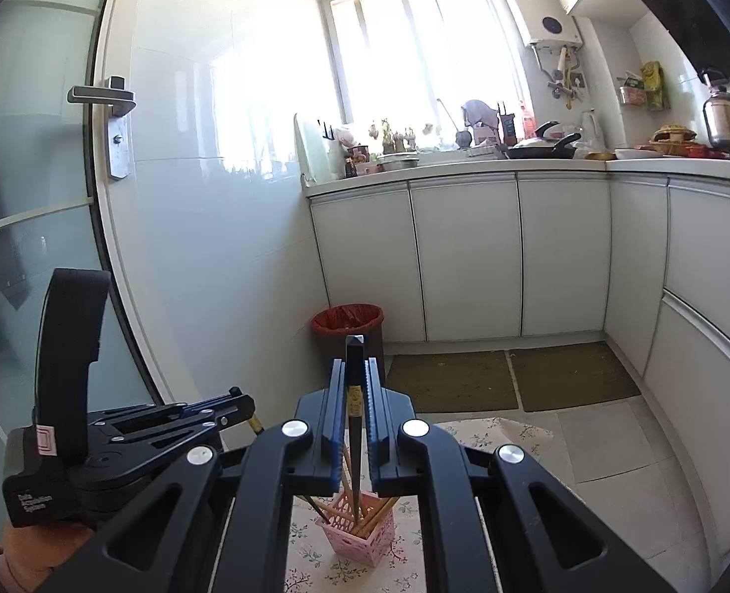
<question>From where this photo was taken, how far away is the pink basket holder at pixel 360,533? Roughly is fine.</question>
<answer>About 30 centimeters.</answer>
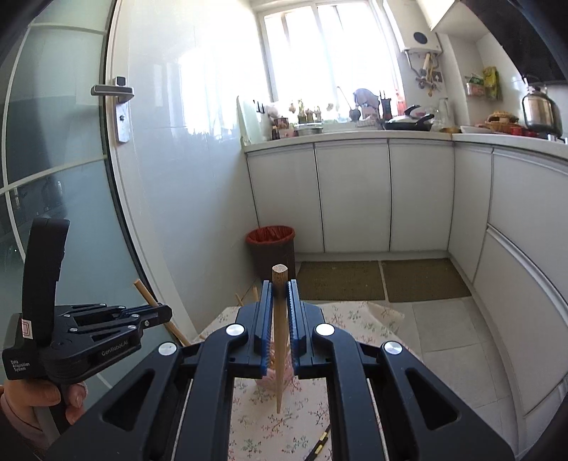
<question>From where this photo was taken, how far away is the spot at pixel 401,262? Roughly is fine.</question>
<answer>About 121 centimeters.</answer>
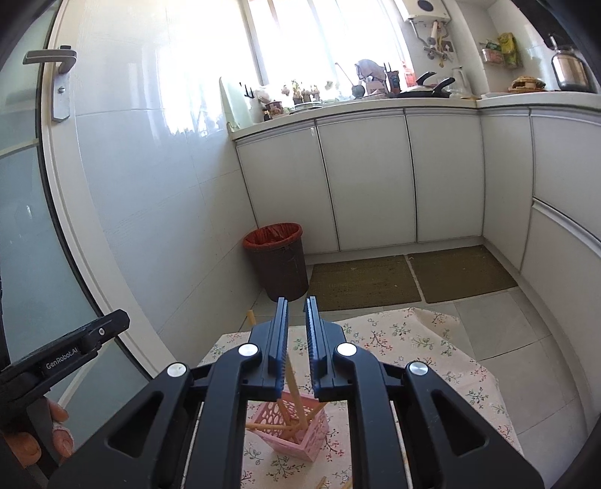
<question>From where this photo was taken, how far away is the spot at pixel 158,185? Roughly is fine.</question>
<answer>About 57 centimeters.</answer>
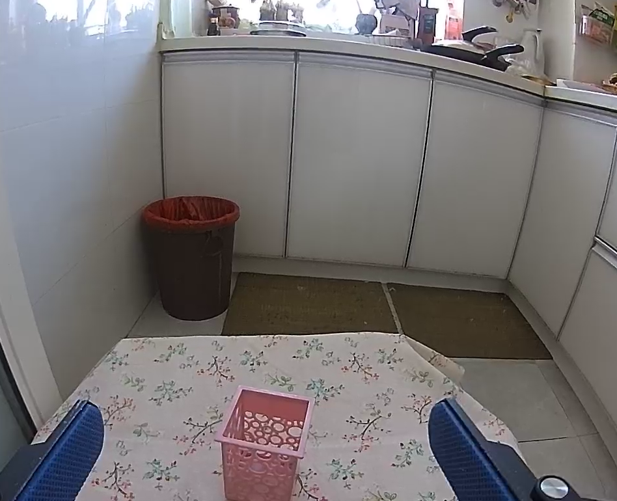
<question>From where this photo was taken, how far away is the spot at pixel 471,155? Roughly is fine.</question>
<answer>About 117 centimeters.</answer>
